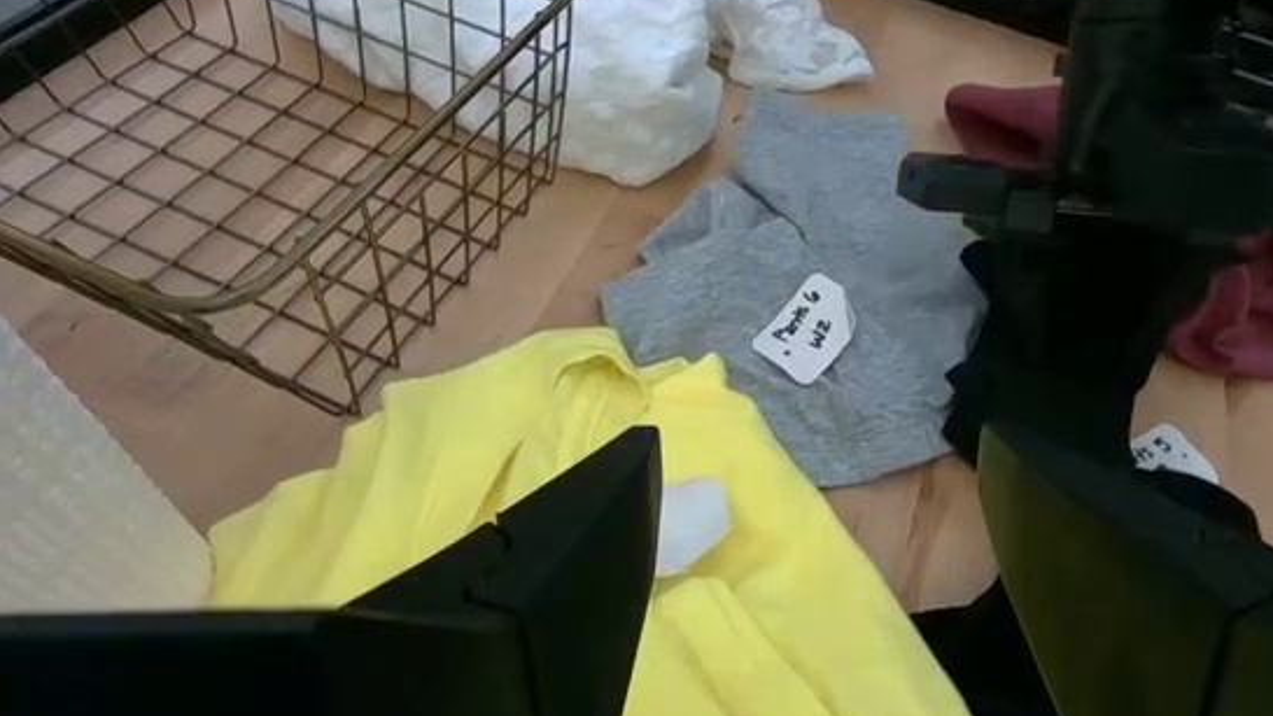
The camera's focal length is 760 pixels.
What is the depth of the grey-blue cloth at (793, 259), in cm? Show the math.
Real span: about 14.9 cm
Edge pixels: (703, 189), (943, 375)
Apparent span = sqrt((943 - 703)^2 + (375 - 189)^2) = 304 px
Distance = focal length * real span / apparent span = 760 * 14.9 / 304 = 37.2 cm
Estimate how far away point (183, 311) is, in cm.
19.4
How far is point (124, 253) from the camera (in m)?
0.338
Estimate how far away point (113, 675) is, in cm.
3.6
